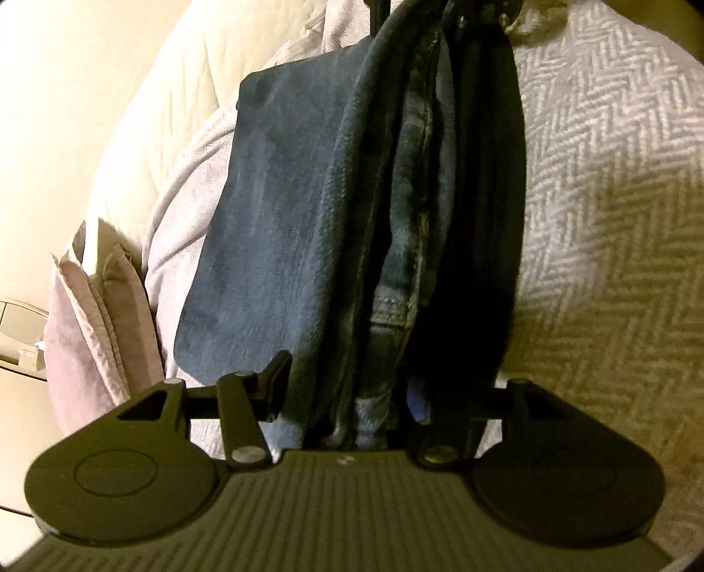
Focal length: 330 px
If I'm looking through this camera, how far away is pixel (243, 73)?
[A] 34.8 cm [B] 64.1 cm [C] 18.9 cm
-> [A]
What's the depth to pixel (78, 300)?
[A] 48.8 cm [B] 26.0 cm
-> [A]
Hey, which is nearer the camera, pixel (123, 230) or pixel (195, 509)?
[A] pixel (195, 509) [B] pixel (123, 230)
-> [A]
Which would the camera see as farther away: pixel (406, 453) or pixel (83, 206)?
[A] pixel (83, 206) [B] pixel (406, 453)
-> [A]
Judging from the image, how far is pixel (243, 73) from pixel (123, 230)?
[A] 75.1 cm [B] 37.5 cm
-> [B]
What's the length of the vector from pixel (195, 509) to pixel (83, 206)?
[A] 145.3 cm [B] 86.0 cm [C] 245.2 cm
-> [B]
What distance is pixel (143, 332) from the camera at?
[A] 86.8 cm [B] 53.6 cm
-> [B]
